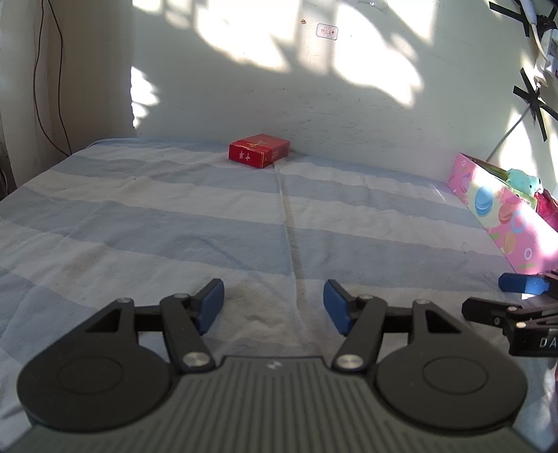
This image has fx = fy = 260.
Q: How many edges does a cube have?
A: Twelve edges
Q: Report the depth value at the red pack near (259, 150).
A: 342mm.
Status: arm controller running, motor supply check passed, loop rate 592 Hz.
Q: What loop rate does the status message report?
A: 592 Hz
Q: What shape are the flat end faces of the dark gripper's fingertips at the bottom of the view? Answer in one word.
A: Round
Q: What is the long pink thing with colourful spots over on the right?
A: It looks like an open pink box or bin with things inside it.
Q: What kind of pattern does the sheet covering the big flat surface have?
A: Wide grey and white stripes
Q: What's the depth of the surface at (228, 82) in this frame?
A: 381mm.
